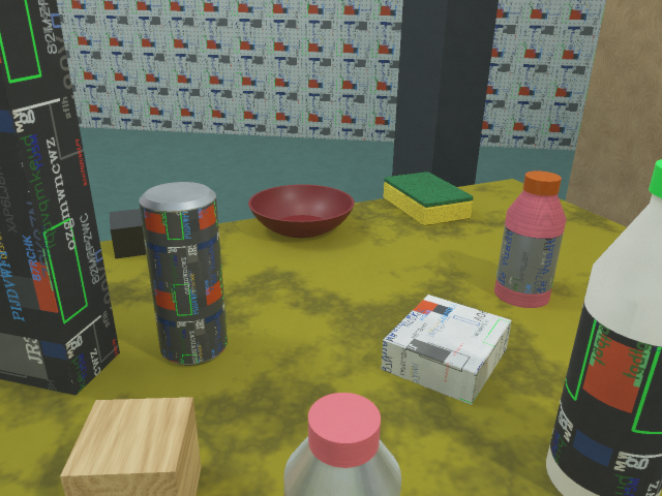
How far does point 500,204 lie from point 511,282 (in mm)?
273

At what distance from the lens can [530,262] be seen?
0.498 m

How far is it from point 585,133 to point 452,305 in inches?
22.56

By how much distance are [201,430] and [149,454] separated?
92 millimetres

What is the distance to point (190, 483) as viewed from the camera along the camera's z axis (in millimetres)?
309

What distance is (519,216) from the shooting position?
0.491 meters

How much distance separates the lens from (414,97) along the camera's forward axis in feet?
7.101

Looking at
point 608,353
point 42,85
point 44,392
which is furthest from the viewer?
point 44,392

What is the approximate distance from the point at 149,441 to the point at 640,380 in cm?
24.8

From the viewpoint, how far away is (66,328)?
1.249 feet

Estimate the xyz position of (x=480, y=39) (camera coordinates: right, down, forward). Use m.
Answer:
(0.535, -0.745, 1.998)

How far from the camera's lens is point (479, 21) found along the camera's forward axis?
196.6 cm

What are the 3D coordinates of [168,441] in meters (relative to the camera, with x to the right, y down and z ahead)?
(-0.084, 0.100, 0.288)

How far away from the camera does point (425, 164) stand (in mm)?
2171

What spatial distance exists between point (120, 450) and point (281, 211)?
44.8cm

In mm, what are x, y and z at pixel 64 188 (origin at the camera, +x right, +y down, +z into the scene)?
(-172, -38, 362)

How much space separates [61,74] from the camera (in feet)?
1.139

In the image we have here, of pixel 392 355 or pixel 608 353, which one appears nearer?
pixel 608 353

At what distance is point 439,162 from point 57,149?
1898 millimetres

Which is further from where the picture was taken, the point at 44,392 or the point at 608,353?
the point at 44,392

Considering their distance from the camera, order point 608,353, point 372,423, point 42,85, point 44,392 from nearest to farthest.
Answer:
point 372,423 → point 608,353 → point 42,85 → point 44,392

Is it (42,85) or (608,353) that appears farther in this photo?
(42,85)

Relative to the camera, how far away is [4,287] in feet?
1.224
